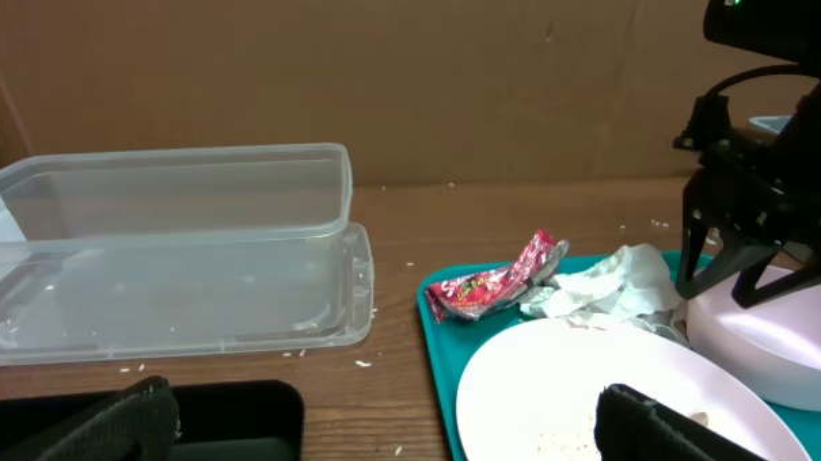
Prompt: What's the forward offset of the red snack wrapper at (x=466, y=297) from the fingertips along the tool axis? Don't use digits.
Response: Nine inches

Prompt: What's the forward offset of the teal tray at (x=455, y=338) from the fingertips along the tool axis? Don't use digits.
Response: Eight inches

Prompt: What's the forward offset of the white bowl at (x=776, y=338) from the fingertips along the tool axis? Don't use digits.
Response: Eight inches

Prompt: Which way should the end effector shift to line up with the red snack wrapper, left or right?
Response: Right

